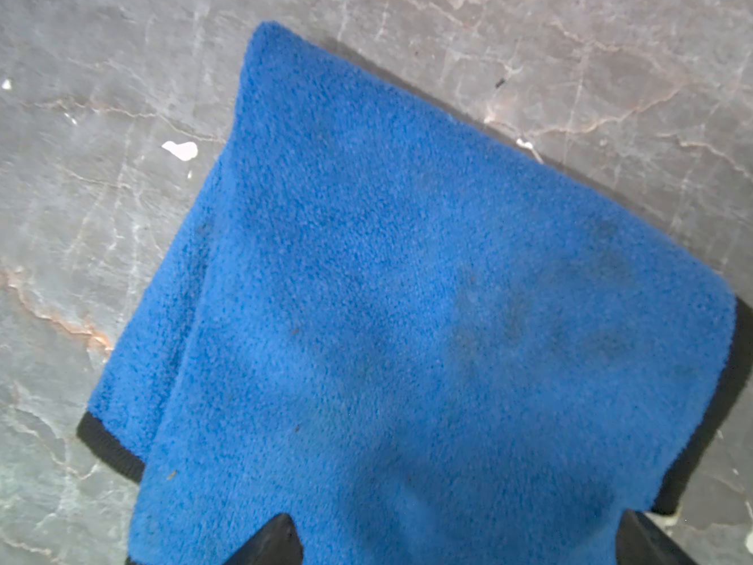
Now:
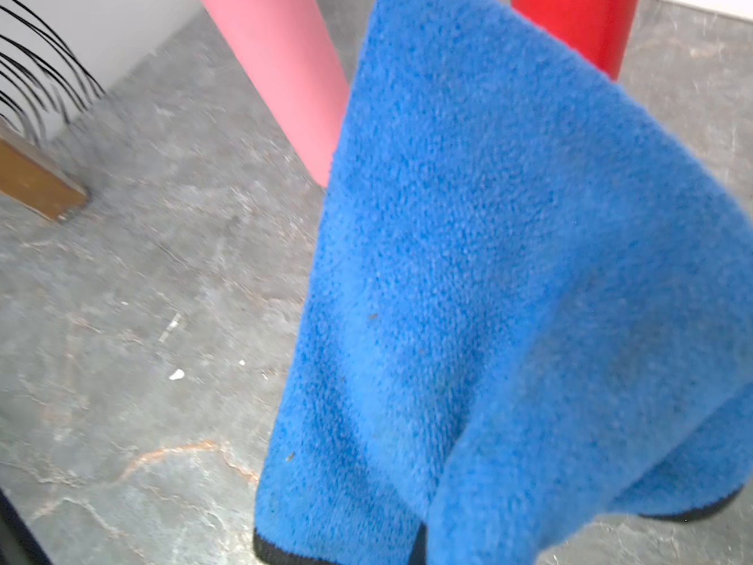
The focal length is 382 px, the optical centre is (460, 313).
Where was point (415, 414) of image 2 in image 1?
moved
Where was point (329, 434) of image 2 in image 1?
moved
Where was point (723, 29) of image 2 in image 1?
out of view
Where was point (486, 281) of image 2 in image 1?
moved
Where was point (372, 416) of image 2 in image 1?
moved
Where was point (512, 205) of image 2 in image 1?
moved
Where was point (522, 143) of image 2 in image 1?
moved
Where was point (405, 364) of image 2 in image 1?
moved
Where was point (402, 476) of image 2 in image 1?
moved
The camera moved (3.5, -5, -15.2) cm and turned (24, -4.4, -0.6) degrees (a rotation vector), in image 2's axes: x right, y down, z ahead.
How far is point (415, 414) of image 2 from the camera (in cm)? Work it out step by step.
Match in image 1: it moved, so can't triangulate
Depth by eye ≈ 9.3 cm
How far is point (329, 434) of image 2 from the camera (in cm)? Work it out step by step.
Match in image 1: it moved, so can't triangulate
Depth by eye ≈ 10.9 cm
